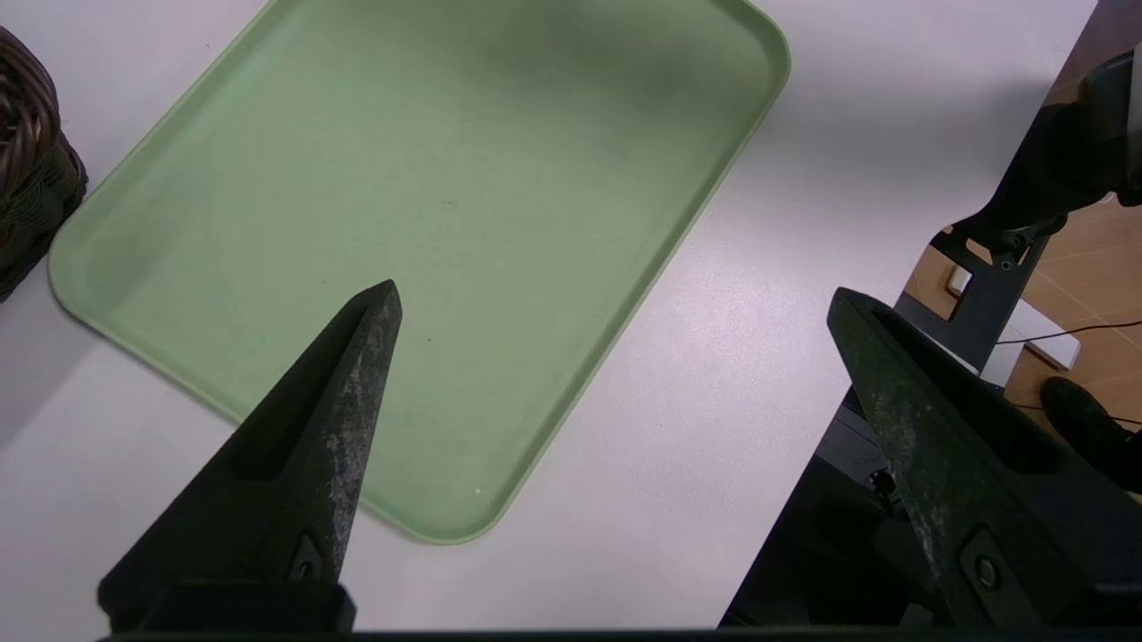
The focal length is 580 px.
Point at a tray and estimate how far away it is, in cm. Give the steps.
Pixel: (474, 150)
Edge pixels: (232, 42), (635, 306)
Apparent size = √((635 - 232)² + (306 - 42)²) = 482 px
True size ≈ 27.4 cm
Depth = focal length · true size / apparent size = 580 · 27.4 / 482 = 33.0 cm
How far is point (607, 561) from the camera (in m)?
0.324
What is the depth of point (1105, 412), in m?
1.185
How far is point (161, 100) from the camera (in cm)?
31.9
